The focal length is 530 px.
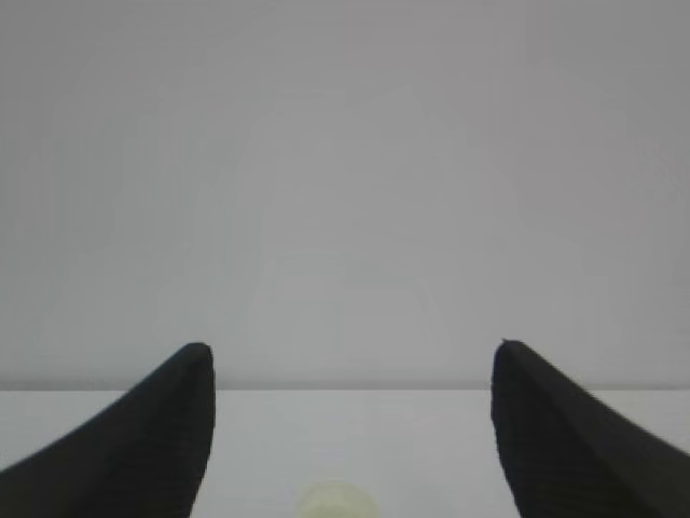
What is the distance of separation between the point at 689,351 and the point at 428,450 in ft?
1.456

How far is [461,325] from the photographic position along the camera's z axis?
2.303ft

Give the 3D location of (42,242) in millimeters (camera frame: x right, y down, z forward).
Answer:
(-335, 1, 592)

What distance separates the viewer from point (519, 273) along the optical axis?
26.92 inches

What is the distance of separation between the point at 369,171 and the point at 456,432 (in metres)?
0.330

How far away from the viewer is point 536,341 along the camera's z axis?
2.377 feet

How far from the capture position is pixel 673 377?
30.82 inches

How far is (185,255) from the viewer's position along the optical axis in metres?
0.618

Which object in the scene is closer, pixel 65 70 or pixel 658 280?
pixel 65 70

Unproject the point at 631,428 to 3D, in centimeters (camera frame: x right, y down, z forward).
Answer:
(4.2, 2.7, 7.9)

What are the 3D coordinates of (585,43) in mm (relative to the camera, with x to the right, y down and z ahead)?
(264, -217, 587)

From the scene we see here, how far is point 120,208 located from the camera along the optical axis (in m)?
0.590

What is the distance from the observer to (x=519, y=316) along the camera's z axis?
0.708 m

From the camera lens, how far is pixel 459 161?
61.9 cm

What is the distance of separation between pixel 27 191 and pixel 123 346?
209 millimetres

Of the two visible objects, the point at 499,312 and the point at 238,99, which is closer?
the point at 238,99

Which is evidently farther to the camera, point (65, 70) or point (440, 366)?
point (440, 366)

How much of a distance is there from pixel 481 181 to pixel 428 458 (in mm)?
320

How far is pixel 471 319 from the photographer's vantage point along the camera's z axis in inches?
27.62

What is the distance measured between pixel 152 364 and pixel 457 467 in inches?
14.99

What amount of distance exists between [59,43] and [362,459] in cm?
52.2
